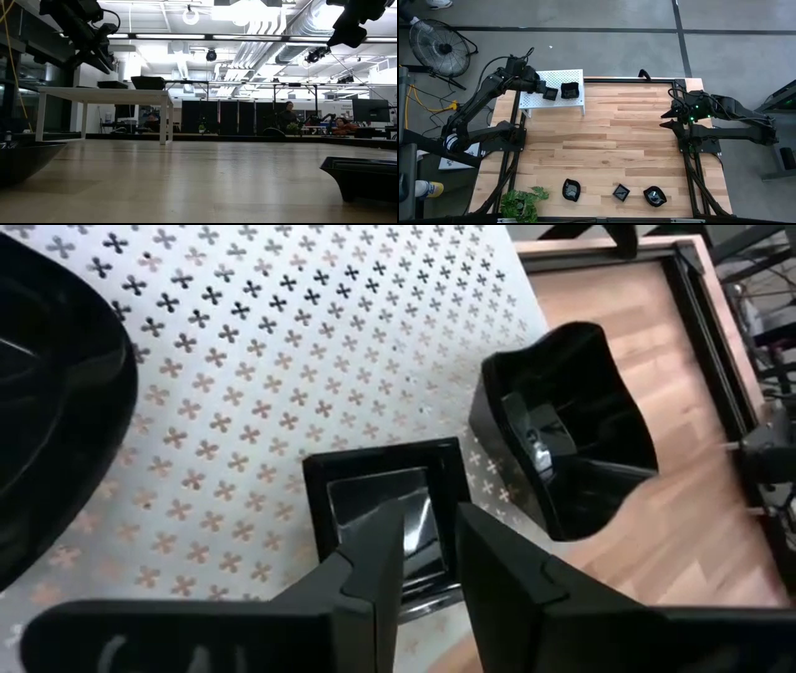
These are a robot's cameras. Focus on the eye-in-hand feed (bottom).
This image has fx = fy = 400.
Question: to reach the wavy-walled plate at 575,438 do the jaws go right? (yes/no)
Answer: Yes

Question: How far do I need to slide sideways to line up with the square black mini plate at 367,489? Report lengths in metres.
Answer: Left: 0.022 m

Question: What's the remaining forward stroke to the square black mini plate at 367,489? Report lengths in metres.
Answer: Approx. 0.033 m

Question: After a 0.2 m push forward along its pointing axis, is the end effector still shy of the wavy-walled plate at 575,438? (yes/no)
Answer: No

